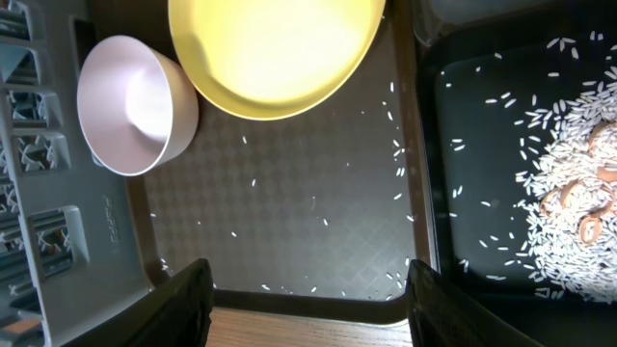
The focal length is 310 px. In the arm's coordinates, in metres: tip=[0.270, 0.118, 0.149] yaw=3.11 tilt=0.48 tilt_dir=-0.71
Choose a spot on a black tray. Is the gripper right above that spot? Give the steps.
Black tray: pixel (569, 322)
Spot straight below the gripper: (385, 193)
Offset right in the image ~ 0.118 m
Offset up in the image ~ -0.073 m
Image right, in the arm's axes = (cos(yaw), sin(yaw)) = (cos(3.11), sin(3.11)) = (-1.000, 0.032)
Image up, in the arm's axes = (-sin(yaw), cos(yaw)) = (-0.032, -1.000)
Move = offset right * image right + offset up * image up = 0.118 * (-1.000, 0.032) + (-0.073) * (-0.032, -1.000) = (-0.116, 0.077) m
Goal = tip + move = (0.270, 0.118) + (-0.116, 0.077) = (0.154, 0.195) m
Distance to move = sqrt((-0.116)**2 + 0.077**2) = 0.139 m
Lined up (within 0.02 m)? 0.139 >= 0.02, so no
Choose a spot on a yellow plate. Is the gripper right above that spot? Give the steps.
Yellow plate: pixel (271, 52)
Spot straight below the gripper: (385, 193)
Offset right in the image ~ -0.095 m
Offset up in the image ~ 0.111 m
Image right, in the arm's axes = (cos(yaw), sin(yaw)) = (cos(3.11), sin(3.11)) = (-1.000, 0.032)
Image up, in the arm's axes = (-sin(yaw), cos(yaw)) = (-0.032, -1.000)
Move = offset right * image right + offset up * image up = -0.095 * (-1.000, 0.032) + 0.111 * (-0.032, -1.000) = (0.091, -0.114) m
Goal = tip + move = (0.270, 0.118) + (0.091, -0.114) = (0.361, 0.004) m
Distance to move = sqrt(0.091**2 + (-0.114)**2) = 0.146 m
Lined up (within 0.02 m)? 0.146 >= 0.02, so no
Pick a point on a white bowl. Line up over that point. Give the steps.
White bowl: pixel (136, 92)
Spot straight below the gripper: (385, 193)
Offset right in the image ~ -0.252 m
Offset up in the image ~ 0.086 m
Image right, in the arm's axes = (cos(yaw), sin(yaw)) = (cos(3.11), sin(3.11)) = (-1.000, 0.032)
Image up, in the arm's axes = (-sin(yaw), cos(yaw)) = (-0.032, -1.000)
Move = offset right * image right + offset up * image up = -0.252 * (-1.000, 0.032) + 0.086 * (-0.032, -1.000) = (0.249, -0.094) m
Goal = tip + move = (0.270, 0.118) + (0.249, -0.094) = (0.519, 0.024) m
Distance to move = sqrt(0.249**2 + (-0.094)**2) = 0.266 m
Lined up to begin with (within 0.02 m)? 0.266 >= 0.02, so no
